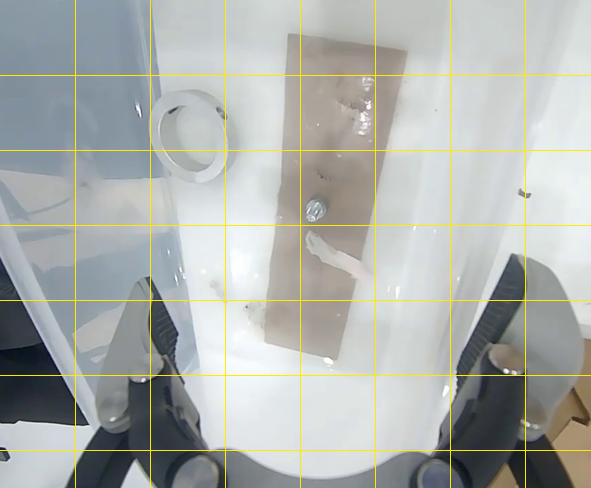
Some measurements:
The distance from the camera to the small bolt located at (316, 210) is 20.5 centimetres.
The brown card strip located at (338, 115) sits 17.7 centimetres from the camera.
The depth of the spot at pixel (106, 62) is 17.4 centimetres.
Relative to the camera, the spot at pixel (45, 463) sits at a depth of 250.9 centimetres.
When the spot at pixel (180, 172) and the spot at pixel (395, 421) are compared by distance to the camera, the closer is the spot at pixel (180, 172).
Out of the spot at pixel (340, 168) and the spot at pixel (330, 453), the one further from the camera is the spot at pixel (330, 453).
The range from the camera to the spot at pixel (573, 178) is 16.1 centimetres.
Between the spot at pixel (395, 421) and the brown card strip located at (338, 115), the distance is 26.3 centimetres.
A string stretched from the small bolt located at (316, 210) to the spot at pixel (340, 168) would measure 3.0 centimetres.
